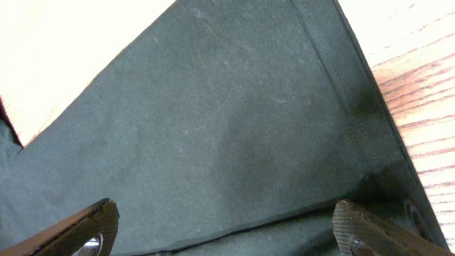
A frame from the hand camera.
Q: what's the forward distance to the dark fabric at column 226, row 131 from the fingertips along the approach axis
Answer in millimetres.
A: 83 millimetres
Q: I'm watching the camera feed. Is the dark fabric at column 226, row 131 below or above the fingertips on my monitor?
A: above
